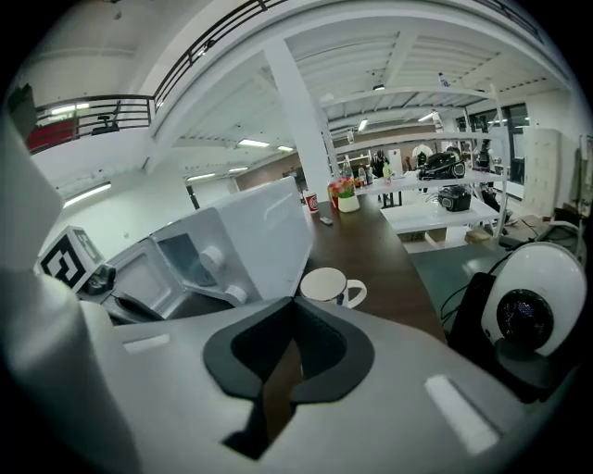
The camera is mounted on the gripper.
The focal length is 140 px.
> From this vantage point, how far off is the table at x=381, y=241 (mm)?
391
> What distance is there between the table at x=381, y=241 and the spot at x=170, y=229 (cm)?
56.7
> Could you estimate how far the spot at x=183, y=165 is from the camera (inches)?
124.1
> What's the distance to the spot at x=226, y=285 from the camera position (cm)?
20.7
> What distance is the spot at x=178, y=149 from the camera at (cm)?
207.2
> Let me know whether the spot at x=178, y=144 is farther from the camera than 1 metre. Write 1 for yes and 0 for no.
1
